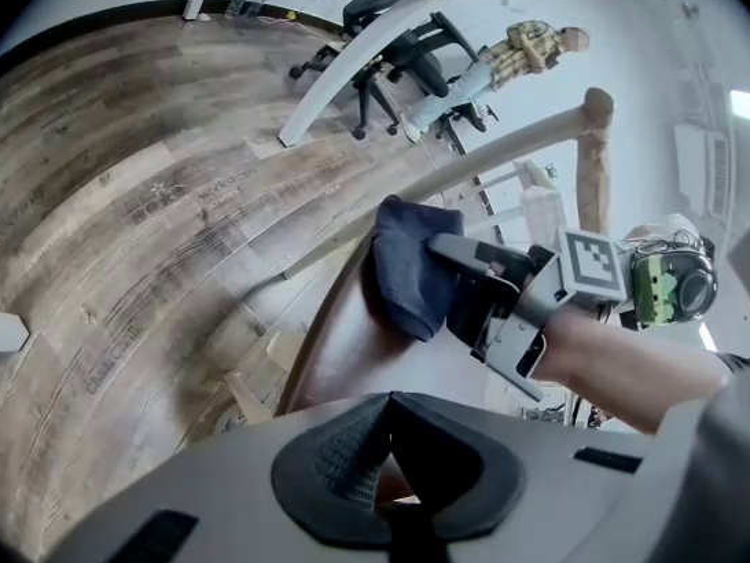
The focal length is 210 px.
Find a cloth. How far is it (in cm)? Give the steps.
Pixel: (416, 289)
Edge pixels: (407, 332), (420, 205)
Apparent span = √((420 − 407)² + (332 − 205)²) = 128 px
Physical span ≈ 14.0 cm
Distance = focal length × physical span / apparent span = 210 × 14.0 / 128 = 23.0 cm
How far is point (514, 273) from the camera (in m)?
0.168
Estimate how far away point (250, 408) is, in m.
0.223
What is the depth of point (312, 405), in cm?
13.6
